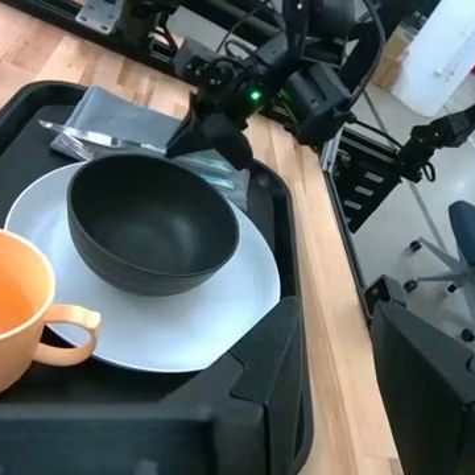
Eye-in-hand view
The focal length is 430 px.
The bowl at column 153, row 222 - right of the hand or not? No.
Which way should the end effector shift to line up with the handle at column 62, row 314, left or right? Left.
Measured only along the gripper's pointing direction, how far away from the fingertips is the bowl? Around 0.327 m.
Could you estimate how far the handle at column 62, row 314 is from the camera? Around 0.284 m.
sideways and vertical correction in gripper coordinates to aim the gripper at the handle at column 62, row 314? Left 0.169 m, then down 0.087 m.
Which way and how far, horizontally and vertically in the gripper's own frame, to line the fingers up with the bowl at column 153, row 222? Left 0.162 m, then down 0.077 m.
